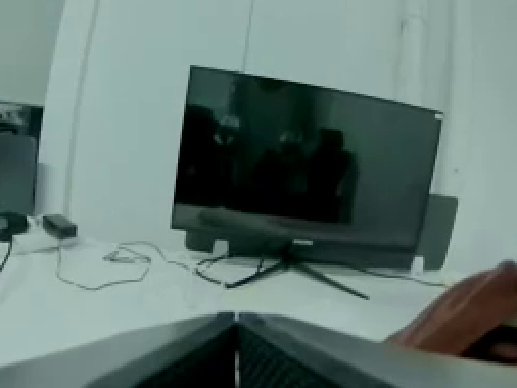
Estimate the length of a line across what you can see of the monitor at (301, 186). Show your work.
Physical size ≈ 36.7 cm
Opposite edges: (292, 245), (318, 86)
Apparent size = √((318 - 292)² + (245 - 86)²) = 161 px
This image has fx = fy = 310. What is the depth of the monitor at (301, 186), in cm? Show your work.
Distance = focal length × physical size / apparent size = 310 × 36.7 / 161 = 70.7 cm
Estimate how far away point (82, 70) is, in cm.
83.1
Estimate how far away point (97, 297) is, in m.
0.506
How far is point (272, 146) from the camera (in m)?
0.667
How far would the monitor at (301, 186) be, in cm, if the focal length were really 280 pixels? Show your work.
Distance = focal length × physical size / apparent size = 280 × 36.7 / 161 = 63.8 cm
